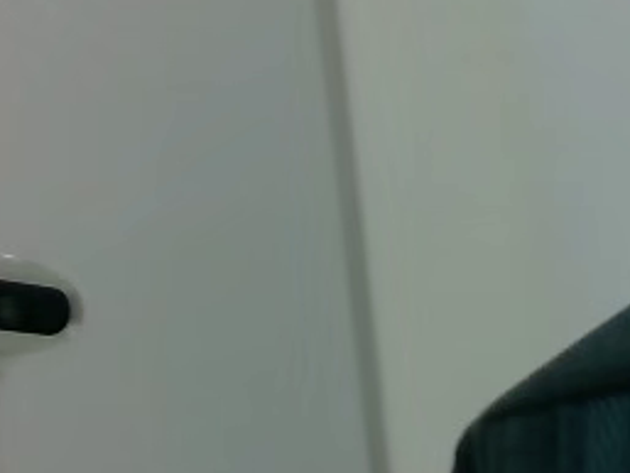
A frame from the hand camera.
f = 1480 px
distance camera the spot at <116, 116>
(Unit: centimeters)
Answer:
142.7 centimeters
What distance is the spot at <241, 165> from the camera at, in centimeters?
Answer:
144.4 centimeters
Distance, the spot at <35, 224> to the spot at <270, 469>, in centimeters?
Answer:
31.9 centimeters
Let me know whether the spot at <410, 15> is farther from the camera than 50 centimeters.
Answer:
yes
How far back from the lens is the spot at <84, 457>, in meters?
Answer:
1.416 meters
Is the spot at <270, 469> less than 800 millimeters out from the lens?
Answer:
no
